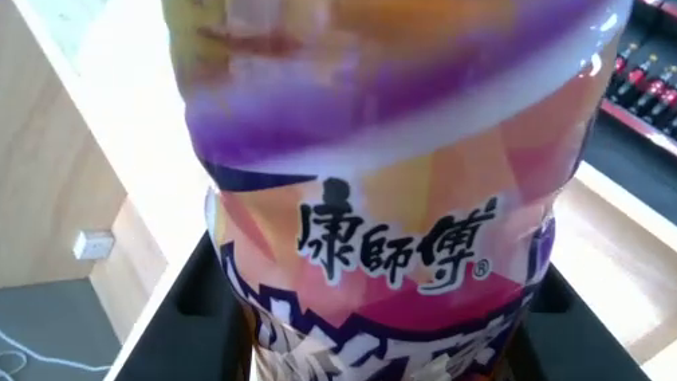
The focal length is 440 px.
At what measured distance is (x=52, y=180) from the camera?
41.65 inches

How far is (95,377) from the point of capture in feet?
3.718

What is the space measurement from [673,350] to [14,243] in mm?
1356

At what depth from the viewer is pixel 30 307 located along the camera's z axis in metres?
1.184

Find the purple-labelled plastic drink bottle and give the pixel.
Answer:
(394,188)

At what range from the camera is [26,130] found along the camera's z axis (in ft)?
3.097

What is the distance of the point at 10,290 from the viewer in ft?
3.910

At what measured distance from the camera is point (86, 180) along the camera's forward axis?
3.646 feet

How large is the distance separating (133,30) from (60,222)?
96.5 cm

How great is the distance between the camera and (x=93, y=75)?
14.42 inches

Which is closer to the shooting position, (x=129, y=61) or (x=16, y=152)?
(x=129, y=61)

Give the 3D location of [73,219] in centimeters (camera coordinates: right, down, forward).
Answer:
(-72.3, 7.9, 116.6)

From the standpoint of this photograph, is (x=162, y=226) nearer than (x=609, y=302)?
Yes

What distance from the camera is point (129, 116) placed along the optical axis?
1.194 feet

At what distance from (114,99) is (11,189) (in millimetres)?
878

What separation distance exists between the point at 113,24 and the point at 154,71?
2.12 inches

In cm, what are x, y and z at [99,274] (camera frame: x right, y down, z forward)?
(-73.4, 25.8, 131.5)

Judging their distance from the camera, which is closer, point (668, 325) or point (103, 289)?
point (668, 325)
